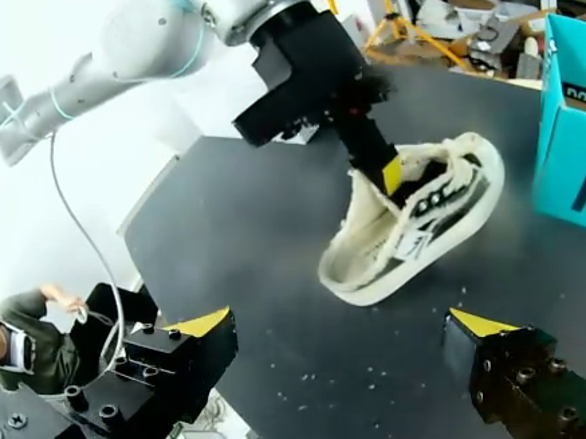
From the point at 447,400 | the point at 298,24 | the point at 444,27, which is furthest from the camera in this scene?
the point at 444,27

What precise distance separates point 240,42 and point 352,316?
29.2cm

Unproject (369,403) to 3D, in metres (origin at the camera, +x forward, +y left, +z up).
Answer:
(0.236, -0.069, -0.187)

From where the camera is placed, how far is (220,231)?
1.586 feet

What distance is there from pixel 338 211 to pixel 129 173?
56.29 inches

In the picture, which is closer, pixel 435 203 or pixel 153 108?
pixel 435 203

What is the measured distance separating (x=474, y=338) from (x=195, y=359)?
89 mm

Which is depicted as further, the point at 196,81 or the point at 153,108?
the point at 153,108

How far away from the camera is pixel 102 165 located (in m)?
1.27

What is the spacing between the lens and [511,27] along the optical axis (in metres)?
1.02

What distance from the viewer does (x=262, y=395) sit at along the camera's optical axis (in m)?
0.29

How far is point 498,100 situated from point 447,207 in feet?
0.96

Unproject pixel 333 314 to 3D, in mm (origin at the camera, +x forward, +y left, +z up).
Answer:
(310, -43, -109)

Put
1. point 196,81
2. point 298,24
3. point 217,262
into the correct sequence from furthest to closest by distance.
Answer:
point 196,81
point 217,262
point 298,24

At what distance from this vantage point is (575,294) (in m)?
0.17

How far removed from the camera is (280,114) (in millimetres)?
188

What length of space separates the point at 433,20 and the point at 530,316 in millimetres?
2640

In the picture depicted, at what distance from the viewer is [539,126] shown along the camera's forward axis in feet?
0.96

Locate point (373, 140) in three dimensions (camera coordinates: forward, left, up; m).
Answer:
(0.231, -0.068, 0.069)

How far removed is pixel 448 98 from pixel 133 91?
58.25 inches

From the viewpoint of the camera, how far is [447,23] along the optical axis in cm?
170.4

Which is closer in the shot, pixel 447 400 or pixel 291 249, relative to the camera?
pixel 447 400

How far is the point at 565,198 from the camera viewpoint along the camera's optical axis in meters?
0.20
